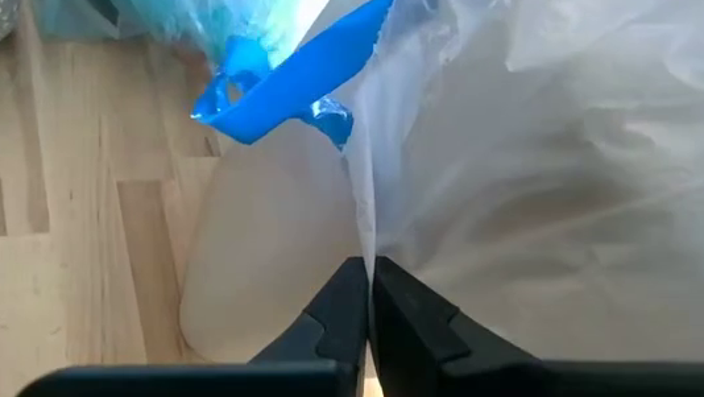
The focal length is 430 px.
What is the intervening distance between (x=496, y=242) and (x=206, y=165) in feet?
0.89

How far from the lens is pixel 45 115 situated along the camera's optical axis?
284 millimetres

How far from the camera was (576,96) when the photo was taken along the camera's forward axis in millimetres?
136

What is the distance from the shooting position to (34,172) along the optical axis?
26.6cm

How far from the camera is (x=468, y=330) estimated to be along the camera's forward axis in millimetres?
69

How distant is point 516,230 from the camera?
140mm

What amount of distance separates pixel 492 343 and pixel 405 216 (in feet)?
0.23

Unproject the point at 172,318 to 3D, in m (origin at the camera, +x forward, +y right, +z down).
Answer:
(0.283, -0.123, 0.082)

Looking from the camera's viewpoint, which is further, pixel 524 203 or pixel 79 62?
pixel 79 62

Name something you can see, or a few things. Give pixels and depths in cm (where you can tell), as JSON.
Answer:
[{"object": "blue drawstring", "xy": [292, 79]}, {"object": "white bag", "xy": [542, 139], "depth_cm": 13.7}]

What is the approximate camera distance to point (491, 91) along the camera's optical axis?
0.451 ft

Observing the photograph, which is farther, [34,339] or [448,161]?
[34,339]

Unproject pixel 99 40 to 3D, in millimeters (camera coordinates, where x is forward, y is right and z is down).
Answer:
(333, -203, -127)

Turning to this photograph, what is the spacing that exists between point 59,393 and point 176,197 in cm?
31.1

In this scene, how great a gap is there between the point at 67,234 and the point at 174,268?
2.80 inches

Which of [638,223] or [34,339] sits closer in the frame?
[638,223]

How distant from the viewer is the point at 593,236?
0.14 m

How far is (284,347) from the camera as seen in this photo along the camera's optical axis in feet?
0.20
